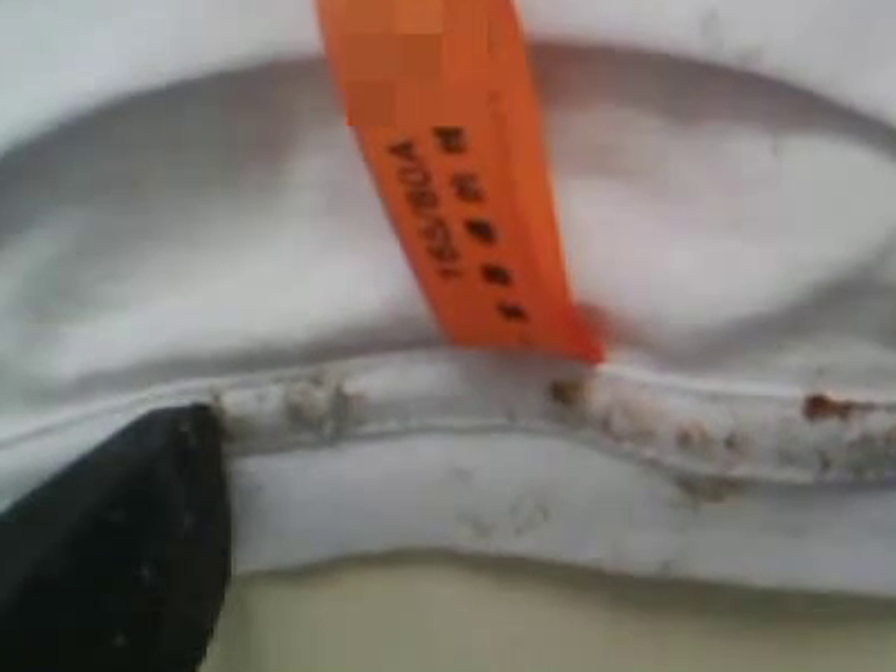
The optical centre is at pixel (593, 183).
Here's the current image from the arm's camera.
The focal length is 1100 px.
Determine the 3D coordinates of the orange tag in the camera frame, defined as x right, y down, z forward, and express them in centimeters. (-1.5, -1.4, 9.6)
